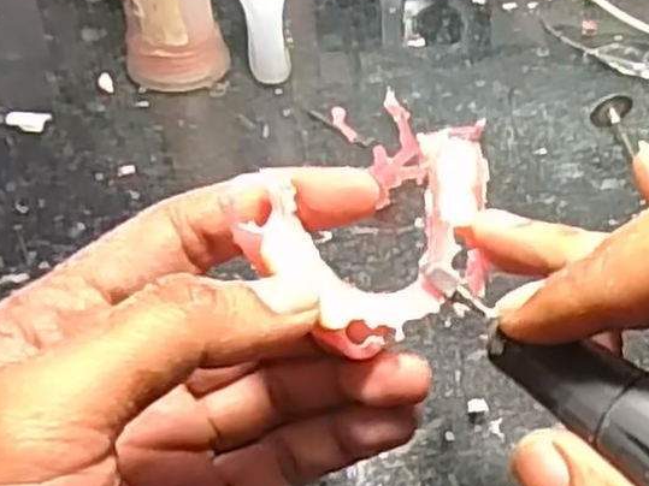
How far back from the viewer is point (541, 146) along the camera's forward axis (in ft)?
1.306

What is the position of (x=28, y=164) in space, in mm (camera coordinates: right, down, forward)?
(-113, -32, 405)

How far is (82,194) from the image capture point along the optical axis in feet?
1.284

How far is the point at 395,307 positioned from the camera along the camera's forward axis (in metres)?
0.215

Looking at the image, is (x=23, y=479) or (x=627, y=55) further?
(x=627, y=55)

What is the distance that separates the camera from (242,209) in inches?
8.72

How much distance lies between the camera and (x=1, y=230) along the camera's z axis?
1.230 ft

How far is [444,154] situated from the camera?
23.8cm

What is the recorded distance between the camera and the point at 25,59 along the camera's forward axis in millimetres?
468

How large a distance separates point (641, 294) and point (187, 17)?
0.309m

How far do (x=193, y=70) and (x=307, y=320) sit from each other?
25.1 centimetres

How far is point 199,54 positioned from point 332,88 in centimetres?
6.0

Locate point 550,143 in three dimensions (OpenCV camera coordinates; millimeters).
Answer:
(100, -44, 398)

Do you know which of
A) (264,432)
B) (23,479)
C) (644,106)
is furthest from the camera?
(644,106)

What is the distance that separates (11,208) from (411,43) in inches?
7.71

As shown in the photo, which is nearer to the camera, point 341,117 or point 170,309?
point 170,309

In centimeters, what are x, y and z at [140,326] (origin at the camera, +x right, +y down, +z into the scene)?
(-3.3, 1.6, 18.6)

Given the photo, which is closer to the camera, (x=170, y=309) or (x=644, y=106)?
(x=170, y=309)

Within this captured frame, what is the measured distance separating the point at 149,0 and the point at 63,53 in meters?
0.074

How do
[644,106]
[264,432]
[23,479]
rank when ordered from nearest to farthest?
[23,479]
[264,432]
[644,106]

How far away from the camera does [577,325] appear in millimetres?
168

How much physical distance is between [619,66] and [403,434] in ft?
0.906

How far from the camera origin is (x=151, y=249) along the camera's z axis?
9.05 inches
